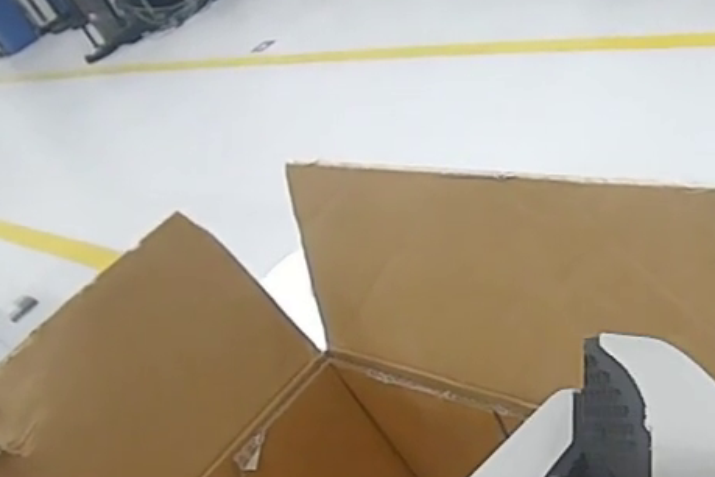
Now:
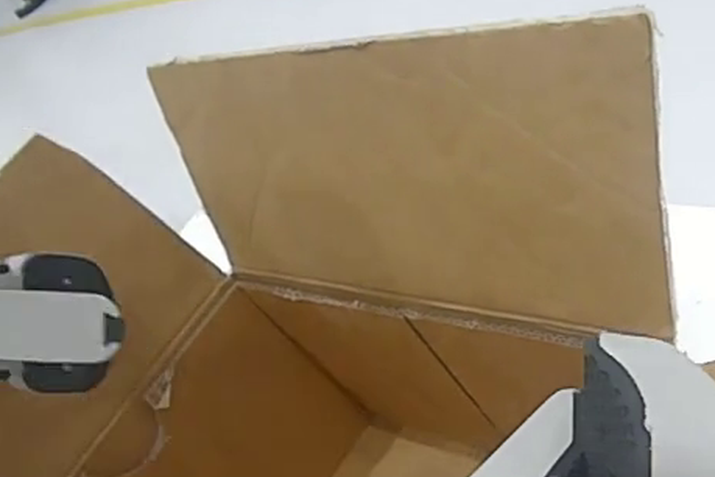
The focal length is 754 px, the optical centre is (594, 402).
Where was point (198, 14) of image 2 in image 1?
[262, 81]
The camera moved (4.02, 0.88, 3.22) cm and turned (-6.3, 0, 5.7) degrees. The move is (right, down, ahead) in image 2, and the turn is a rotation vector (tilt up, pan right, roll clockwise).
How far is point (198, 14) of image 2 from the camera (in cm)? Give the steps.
Same point in image 1: (262, 81)
Lens distortion: too large to triangulate
Depth by eye ≈ 309.7 cm
